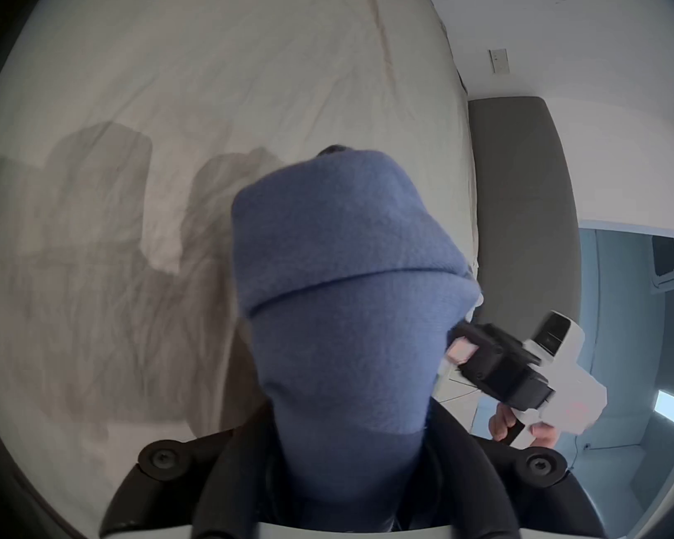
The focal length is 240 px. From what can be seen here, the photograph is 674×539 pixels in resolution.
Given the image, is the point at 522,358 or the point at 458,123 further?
the point at 458,123

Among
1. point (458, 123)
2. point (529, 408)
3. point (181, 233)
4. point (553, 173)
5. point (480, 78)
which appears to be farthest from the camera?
point (480, 78)

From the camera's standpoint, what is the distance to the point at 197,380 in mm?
86

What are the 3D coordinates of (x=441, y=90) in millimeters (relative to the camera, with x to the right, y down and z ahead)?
(256, -460, 444)

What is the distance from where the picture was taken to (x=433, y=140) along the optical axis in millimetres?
362

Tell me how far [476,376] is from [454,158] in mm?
575

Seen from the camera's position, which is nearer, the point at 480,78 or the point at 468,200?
the point at 468,200

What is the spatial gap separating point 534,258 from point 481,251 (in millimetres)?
238

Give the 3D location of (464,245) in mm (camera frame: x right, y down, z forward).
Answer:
(394, -75, 656)

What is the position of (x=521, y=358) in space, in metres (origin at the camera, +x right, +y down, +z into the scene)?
(0.152, 0.076, 0.148)

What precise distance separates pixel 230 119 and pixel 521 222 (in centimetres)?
110.4

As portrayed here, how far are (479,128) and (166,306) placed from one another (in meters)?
1.452

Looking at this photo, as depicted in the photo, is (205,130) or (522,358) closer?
(205,130)

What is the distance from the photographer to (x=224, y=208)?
95 millimetres

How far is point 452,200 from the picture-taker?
0.495 m

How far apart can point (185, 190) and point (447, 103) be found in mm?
692

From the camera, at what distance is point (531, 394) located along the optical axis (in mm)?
135

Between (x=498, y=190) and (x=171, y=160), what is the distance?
118.2 centimetres

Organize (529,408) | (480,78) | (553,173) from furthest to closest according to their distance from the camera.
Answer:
(480,78)
(553,173)
(529,408)

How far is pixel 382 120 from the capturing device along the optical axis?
7.88 inches

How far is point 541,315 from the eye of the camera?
26.99 inches

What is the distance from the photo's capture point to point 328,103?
13.9cm

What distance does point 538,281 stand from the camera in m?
0.716
